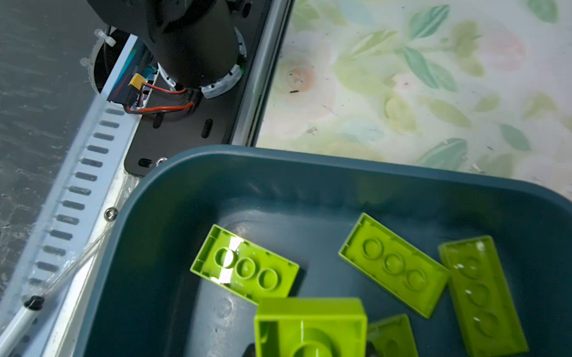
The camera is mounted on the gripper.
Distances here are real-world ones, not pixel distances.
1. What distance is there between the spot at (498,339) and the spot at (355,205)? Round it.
Just about 11 centimeters.
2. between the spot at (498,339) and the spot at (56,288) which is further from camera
Probably the spot at (56,288).
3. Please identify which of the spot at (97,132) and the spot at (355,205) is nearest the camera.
The spot at (355,205) is nearer.
